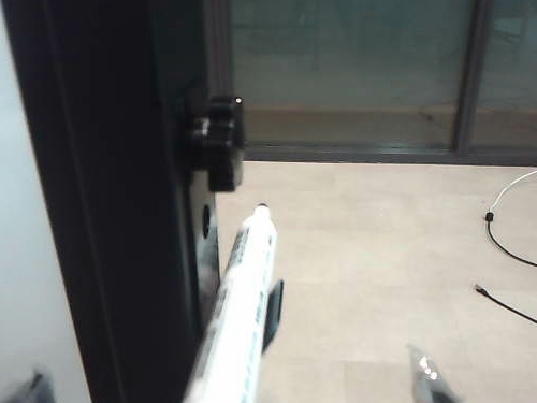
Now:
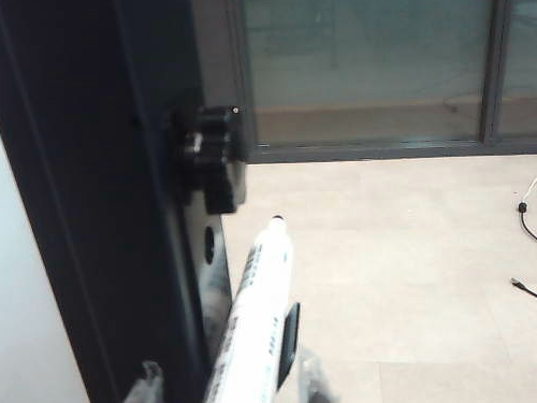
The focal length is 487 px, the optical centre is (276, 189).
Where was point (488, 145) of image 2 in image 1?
[460, 155]
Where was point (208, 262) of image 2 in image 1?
[204, 237]
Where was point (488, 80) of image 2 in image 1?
[463, 91]
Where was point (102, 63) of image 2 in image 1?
[131, 50]
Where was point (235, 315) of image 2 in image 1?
[225, 287]
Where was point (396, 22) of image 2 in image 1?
[379, 28]
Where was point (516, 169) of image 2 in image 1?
[485, 179]
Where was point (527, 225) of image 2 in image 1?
[493, 234]
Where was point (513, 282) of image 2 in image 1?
[477, 288]
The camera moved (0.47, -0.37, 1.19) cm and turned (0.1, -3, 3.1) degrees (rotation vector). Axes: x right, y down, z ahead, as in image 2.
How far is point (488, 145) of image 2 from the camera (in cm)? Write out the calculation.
Match in image 1: (460, 155)
Lens distortion: small
Corrected for the turn = (460, 155) rotated by (-0.1, 3, -3.1) degrees = (488, 144)
Parallax in y = 144 − 145 = -1 px, too small to triangulate
Depth by eye ≈ 210.2 cm
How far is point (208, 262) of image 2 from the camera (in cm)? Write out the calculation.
Match in image 1: (204, 237)
Lens distortion: small
Corrected for the turn = (204, 237) rotated by (-0.1, 3, -3.1) degrees = (233, 241)
Parallax in x = 233 − 208 = 25 px
Pixels from centre = 233 − 276 = -43 px
Depth = (focal length × move right − pixels from centre × move ahead) / parallax = (487 × 0.47 − (-43) × 1.19) / 25 = (228.89 − (-51.17)) / 25 = 280.06 / 25 = 11.2 cm
